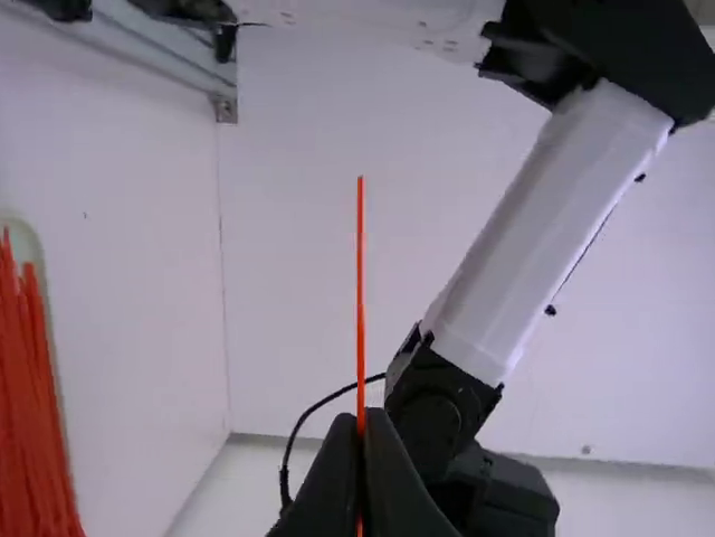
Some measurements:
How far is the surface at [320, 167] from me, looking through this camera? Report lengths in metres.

Roughly 0.753 metres.

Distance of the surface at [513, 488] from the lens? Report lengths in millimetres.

Roughly 274 millimetres.

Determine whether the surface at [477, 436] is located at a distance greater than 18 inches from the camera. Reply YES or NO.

YES.

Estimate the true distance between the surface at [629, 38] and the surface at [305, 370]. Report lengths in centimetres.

Roughly 74.1 centimetres.

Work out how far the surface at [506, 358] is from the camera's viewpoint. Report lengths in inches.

Roughly 9.7 inches.

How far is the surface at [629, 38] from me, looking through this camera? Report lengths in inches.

Roughly 8.3 inches.

